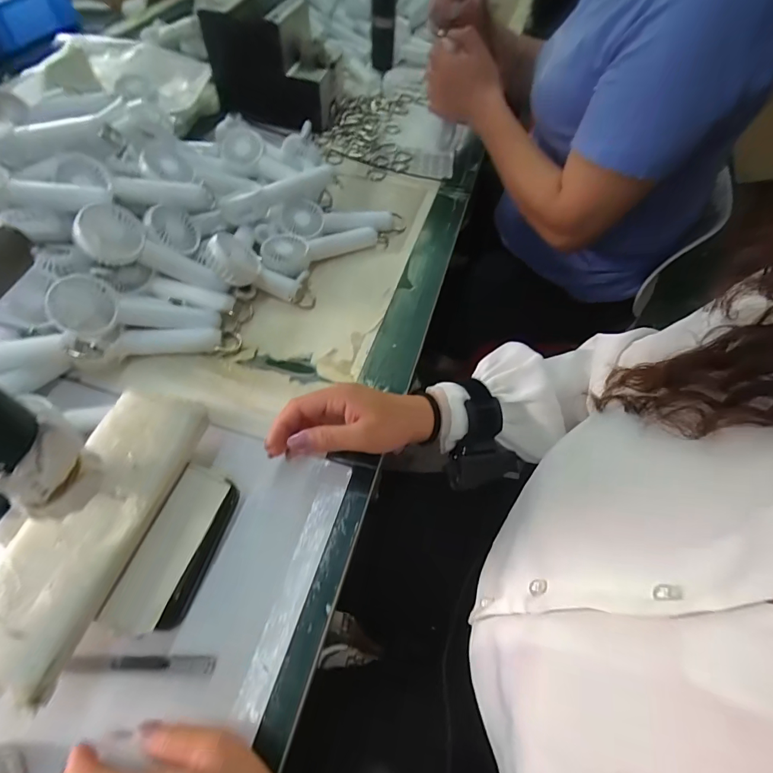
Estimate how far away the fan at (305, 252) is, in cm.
51.9
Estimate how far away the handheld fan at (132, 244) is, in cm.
44.0
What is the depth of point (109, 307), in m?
0.410
